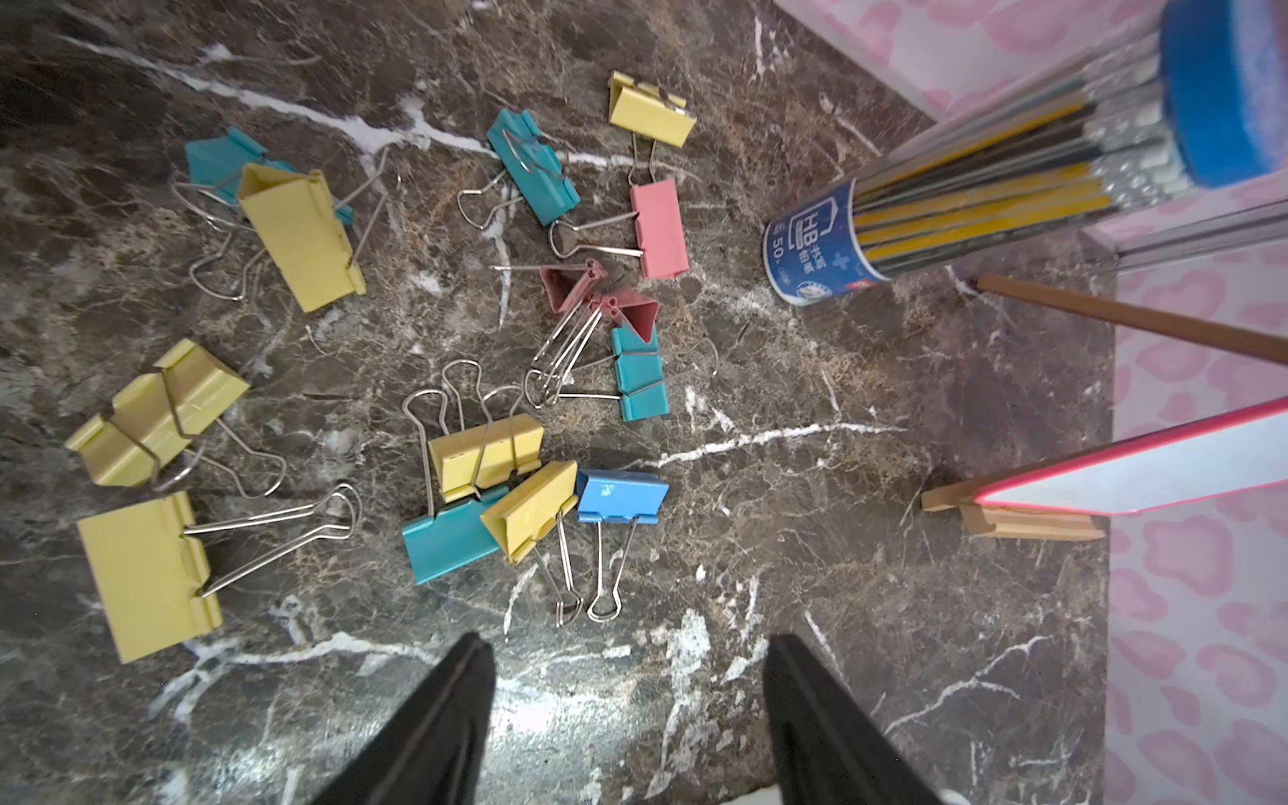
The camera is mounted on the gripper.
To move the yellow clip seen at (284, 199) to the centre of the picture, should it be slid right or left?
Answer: right
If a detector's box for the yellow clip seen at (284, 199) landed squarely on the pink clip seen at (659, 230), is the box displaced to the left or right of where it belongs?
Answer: right
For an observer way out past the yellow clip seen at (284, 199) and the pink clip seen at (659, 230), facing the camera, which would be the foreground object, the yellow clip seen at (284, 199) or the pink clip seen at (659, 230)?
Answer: the pink clip
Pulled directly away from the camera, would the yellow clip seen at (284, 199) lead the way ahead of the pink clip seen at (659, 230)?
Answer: no
